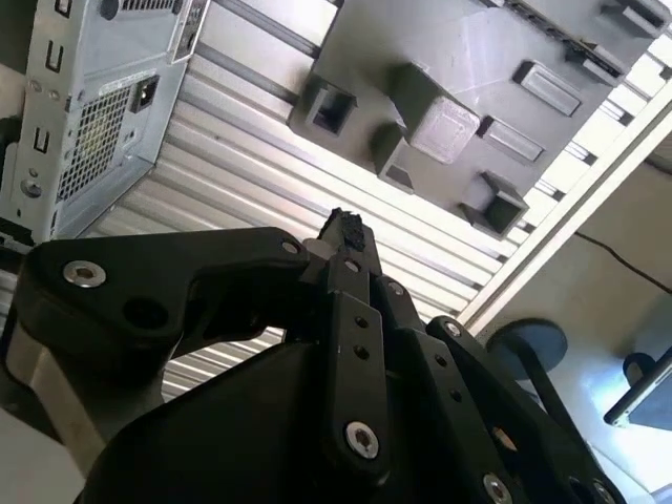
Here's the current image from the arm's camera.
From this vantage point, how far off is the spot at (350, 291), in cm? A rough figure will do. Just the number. 10
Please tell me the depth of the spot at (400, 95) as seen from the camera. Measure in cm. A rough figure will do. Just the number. 30
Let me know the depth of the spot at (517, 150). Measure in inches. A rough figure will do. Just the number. 14
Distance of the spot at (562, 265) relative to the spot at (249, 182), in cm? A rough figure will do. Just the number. 131
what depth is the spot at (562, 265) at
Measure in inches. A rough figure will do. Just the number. 54
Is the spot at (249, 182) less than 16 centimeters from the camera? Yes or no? no
